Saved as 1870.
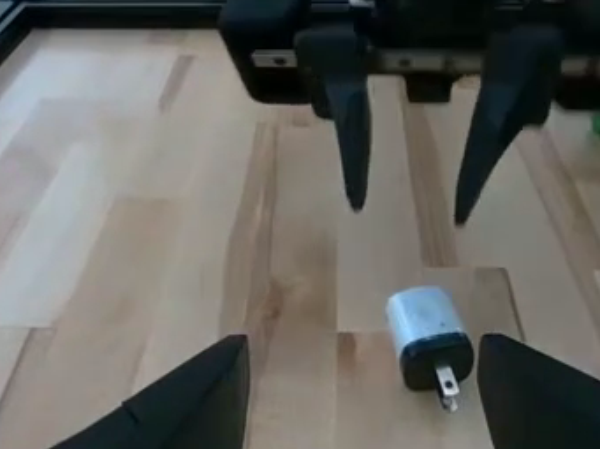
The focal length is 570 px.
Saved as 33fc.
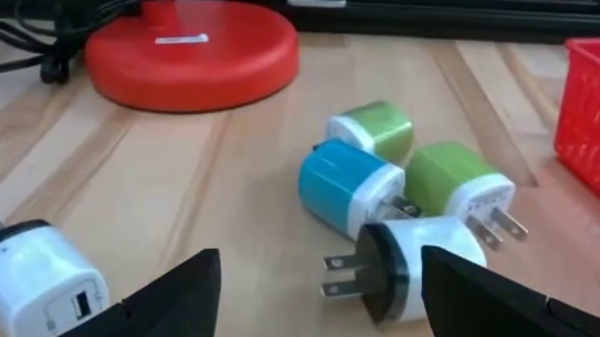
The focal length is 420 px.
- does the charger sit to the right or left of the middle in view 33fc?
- Left.
